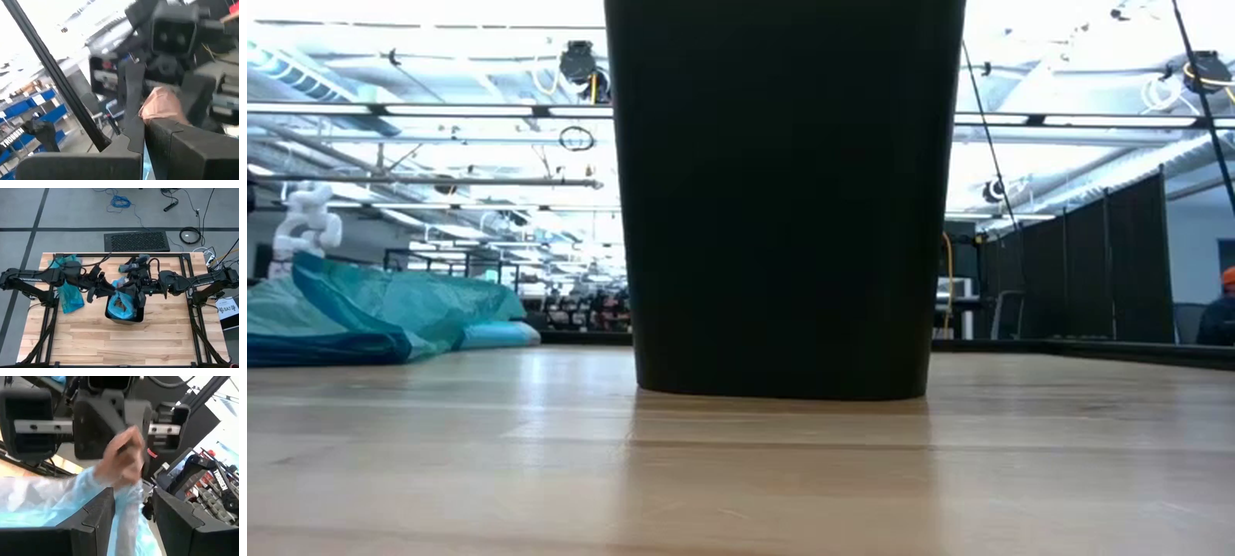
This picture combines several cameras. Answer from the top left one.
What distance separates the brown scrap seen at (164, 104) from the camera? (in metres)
0.097 m
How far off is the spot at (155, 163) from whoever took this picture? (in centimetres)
8.0 cm
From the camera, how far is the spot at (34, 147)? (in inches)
144.1 in
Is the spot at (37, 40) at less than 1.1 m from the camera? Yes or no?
yes
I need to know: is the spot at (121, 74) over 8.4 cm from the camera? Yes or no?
yes
